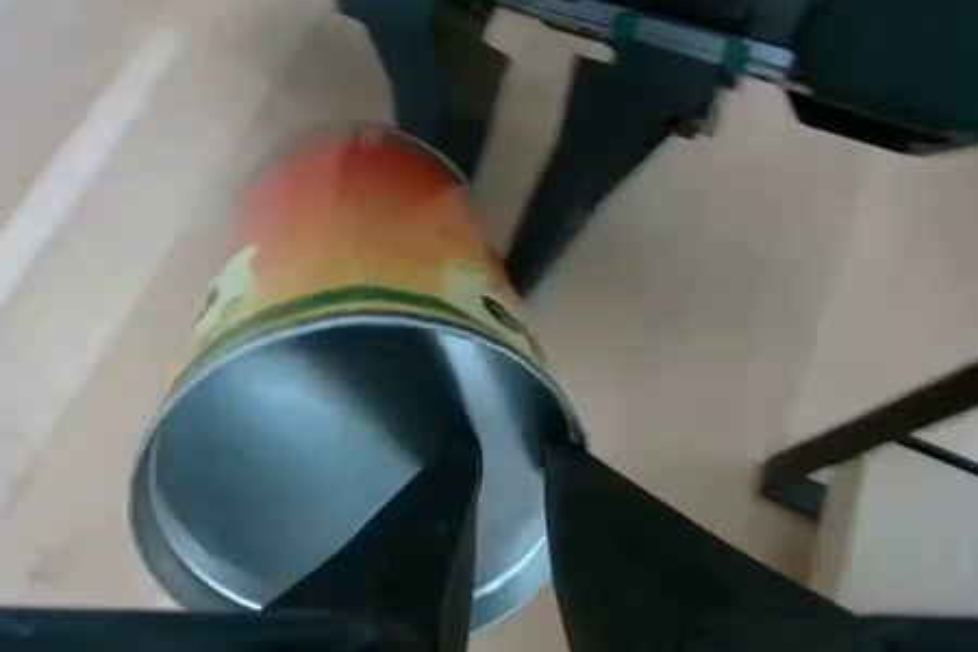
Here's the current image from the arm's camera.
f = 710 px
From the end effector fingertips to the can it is 1 in.
